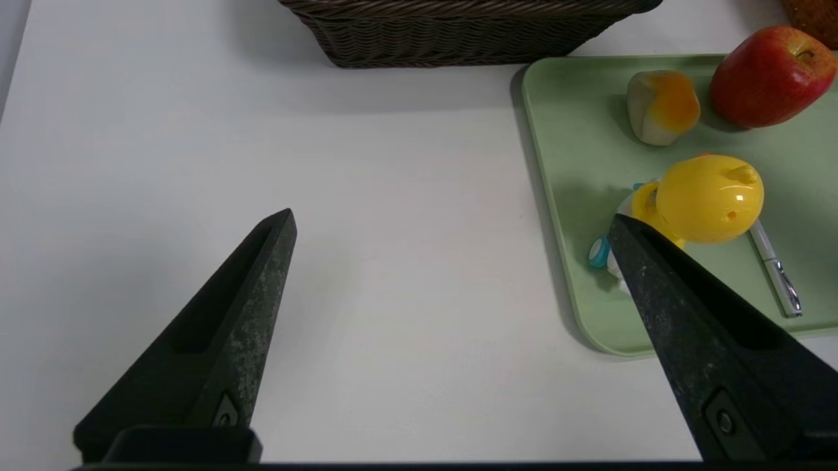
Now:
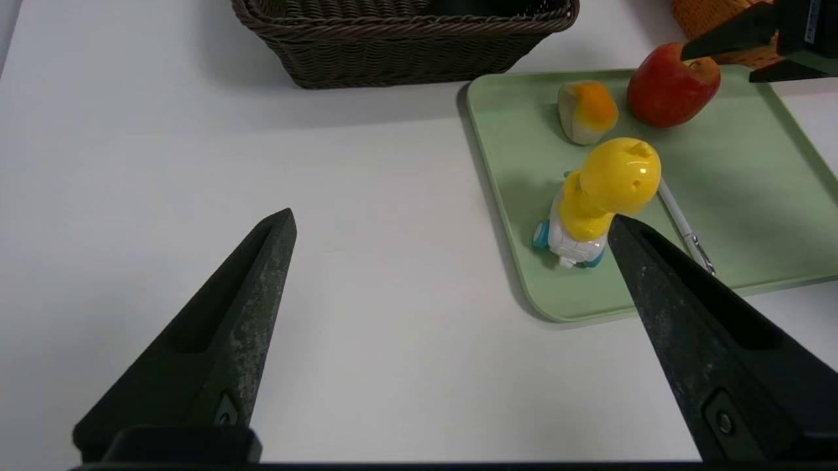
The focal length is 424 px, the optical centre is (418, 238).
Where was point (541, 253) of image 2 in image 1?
[597, 273]
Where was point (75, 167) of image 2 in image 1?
[96, 149]
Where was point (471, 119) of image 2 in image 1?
[526, 110]
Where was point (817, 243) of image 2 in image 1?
out of view
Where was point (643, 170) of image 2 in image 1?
[740, 197]
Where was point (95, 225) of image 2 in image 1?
[115, 215]
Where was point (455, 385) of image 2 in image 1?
[490, 418]
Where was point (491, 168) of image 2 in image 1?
[545, 170]
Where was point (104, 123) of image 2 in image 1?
[127, 101]
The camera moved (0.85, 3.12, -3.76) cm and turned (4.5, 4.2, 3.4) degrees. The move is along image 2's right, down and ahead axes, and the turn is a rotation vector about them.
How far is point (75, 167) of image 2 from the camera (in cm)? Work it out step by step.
In image 1: (96, 149)
Lens distortion: small
Corrected for the turn = (96, 149) rotated by (-4.5, -4.2, -3.4) degrees = (44, 200)
Shift in y = 200 − 167 = 33 px
Pixels from centre = 200 − 238 = -38 px
Depth = (focal length × move down − pixels from centre × move ahead) / shift = (424 × 3.12 − (-38) × (-3.76)) / 33 = (1322.88 − 142.88) / 33 = 1180 / 33 = 35.8 cm
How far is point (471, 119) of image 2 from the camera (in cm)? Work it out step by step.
In image 1: (526, 110)
Lens distortion: small
Corrected for the turn = (526, 110) rotated by (-4.5, -4.2, -3.4) degrees = (485, 142)
Shift in y = 142 − 119 = 23 px
Pixels from centre = 142 − 238 = -96 px
Depth = (focal length × move down − pixels from centre × move ahead) / shift = (424 × 3.12 − (-96) × (-3.76)) / 23 = (1322.88 − 360.96) / 23 = 961.92 / 23 = 41.8 cm
